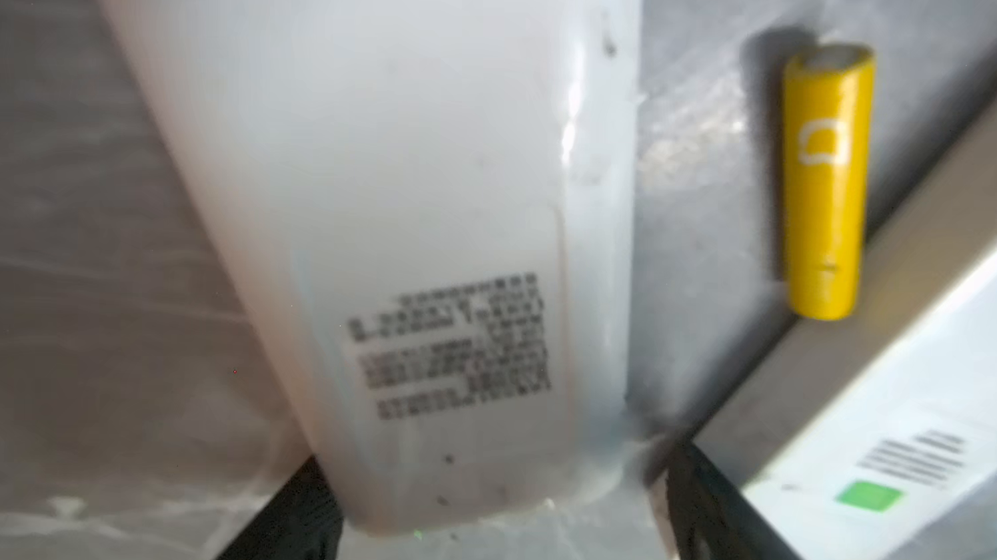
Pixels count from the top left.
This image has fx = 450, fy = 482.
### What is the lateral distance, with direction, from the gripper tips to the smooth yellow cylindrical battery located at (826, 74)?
My estimate is 1.7in to the right.

